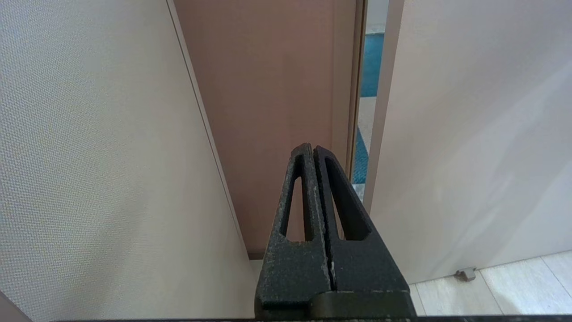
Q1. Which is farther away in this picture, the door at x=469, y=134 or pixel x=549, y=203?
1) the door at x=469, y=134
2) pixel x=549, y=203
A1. 2)

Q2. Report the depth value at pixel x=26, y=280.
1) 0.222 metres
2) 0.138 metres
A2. 1)

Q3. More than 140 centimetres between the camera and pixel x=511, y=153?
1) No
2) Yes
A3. 1)

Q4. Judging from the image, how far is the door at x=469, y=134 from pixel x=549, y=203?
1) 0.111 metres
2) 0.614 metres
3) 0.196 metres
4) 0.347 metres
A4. 4)

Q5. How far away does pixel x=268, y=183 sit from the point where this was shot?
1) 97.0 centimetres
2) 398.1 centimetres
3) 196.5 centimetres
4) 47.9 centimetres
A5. 1)

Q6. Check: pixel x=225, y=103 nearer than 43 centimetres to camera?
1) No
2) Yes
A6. 1)

